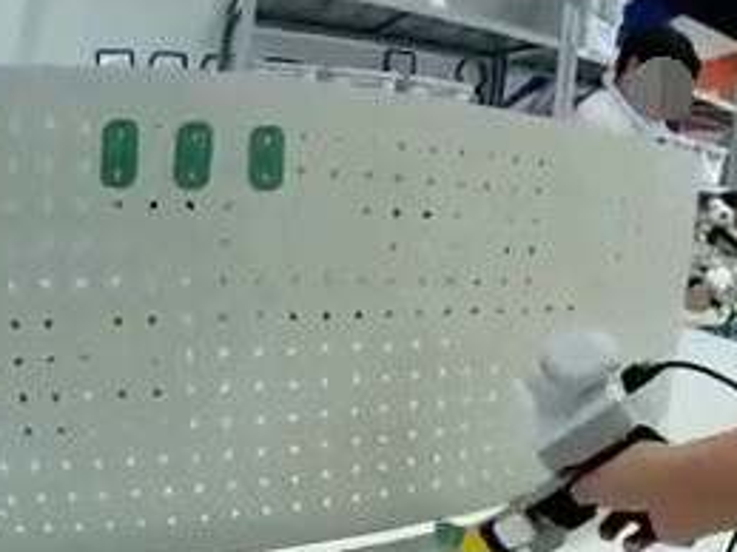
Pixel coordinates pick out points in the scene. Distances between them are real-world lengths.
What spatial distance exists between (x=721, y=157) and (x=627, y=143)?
3.447 m

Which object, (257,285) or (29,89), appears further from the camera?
(257,285)

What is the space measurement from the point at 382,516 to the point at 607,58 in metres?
2.955

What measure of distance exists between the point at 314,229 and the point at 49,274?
0.194 metres

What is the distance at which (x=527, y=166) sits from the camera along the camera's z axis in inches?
19.24

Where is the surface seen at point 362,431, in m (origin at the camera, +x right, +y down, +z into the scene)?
(-0.007, 0.123, 0.474)

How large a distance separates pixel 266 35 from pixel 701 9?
3.248 m

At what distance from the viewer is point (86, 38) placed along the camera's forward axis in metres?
2.401

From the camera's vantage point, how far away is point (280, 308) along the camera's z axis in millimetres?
434

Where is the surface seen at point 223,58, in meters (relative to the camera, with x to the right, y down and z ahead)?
(-0.721, -0.999, 2.647)

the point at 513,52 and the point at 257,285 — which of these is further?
the point at 513,52

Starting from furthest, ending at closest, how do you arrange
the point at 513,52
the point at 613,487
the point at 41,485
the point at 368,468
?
the point at 513,52 > the point at 368,468 > the point at 41,485 > the point at 613,487

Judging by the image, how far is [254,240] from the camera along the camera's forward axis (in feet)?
1.376

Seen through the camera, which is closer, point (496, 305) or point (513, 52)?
point (496, 305)

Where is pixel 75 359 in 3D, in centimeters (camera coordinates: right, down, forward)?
(-20.9, 5.4, 38.4)

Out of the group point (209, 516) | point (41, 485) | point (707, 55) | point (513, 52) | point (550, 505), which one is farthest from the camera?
point (707, 55)

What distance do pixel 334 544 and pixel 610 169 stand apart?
42.3 centimetres

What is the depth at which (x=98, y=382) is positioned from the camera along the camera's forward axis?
0.392m

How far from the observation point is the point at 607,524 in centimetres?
35.7

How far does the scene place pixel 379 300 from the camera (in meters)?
0.461

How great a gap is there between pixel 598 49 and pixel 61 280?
3001mm

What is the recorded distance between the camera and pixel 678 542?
11.72 inches

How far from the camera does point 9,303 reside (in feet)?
1.185
